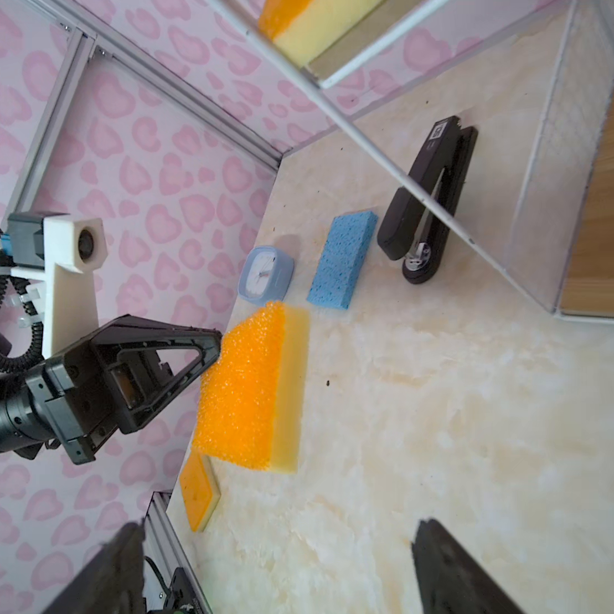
The TCP must translate sideways to align with the black stapler near column 411, row 235, by 5.2 inches to the right.
In the photo, the sponge near column 248, row 421 is found to the left of the gripper.
The along-axis distance from the fingertips to the black stapler near column 411, row 235 works out to 11.5 inches.
Depth-wise, along the approach, the sponge near column 248, row 421 lies in front of the fingers by 2.9 inches.
